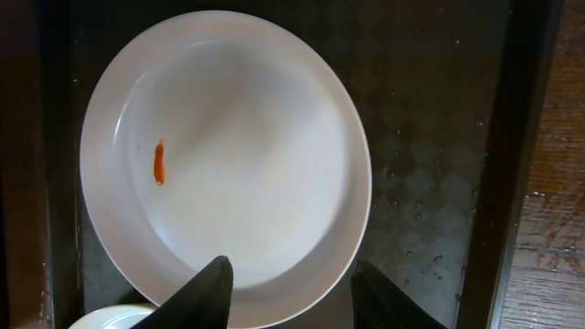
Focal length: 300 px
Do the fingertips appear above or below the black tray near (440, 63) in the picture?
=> below
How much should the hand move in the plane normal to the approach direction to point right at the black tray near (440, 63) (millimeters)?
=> 79mm to the right / 54mm up
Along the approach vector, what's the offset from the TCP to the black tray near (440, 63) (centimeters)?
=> 9.4cm
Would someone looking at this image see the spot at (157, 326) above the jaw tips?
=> no
